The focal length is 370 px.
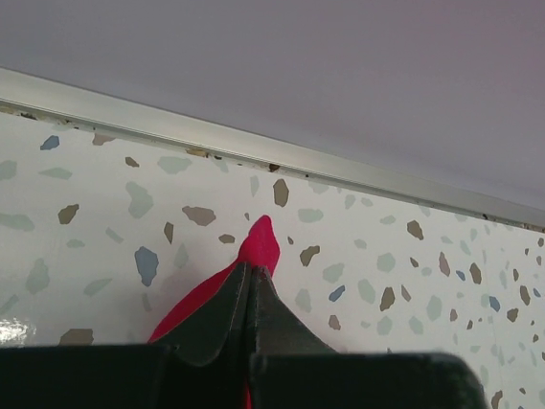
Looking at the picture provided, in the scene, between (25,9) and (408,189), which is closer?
(25,9)

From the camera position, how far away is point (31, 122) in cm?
20.2

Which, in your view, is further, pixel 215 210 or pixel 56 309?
pixel 215 210

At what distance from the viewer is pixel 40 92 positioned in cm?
21.2

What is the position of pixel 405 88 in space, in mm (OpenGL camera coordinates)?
(80, 70, -225)

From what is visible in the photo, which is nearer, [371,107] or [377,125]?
[371,107]

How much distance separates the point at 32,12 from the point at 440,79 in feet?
0.70

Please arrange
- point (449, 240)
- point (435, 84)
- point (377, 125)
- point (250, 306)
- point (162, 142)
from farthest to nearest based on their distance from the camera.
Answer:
1. point (449, 240)
2. point (377, 125)
3. point (162, 142)
4. point (435, 84)
5. point (250, 306)

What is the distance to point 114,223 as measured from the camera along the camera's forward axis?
207 millimetres

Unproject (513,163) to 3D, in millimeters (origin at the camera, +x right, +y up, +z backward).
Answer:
(212, 36, -325)

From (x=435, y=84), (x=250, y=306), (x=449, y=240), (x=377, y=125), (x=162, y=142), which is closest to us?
(x=250, y=306)

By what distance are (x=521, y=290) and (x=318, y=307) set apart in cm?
23.6

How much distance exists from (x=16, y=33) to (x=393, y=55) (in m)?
0.19

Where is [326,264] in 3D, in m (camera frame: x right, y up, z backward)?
(0.038, -0.043, -0.263)

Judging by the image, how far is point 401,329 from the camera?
0.28 metres

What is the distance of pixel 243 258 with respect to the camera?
154mm

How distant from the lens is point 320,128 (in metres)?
0.28

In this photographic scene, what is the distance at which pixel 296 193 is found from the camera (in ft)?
0.88

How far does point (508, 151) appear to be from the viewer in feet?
1.00

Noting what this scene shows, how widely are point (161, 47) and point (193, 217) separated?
9.6 cm

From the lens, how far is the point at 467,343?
0.996 ft
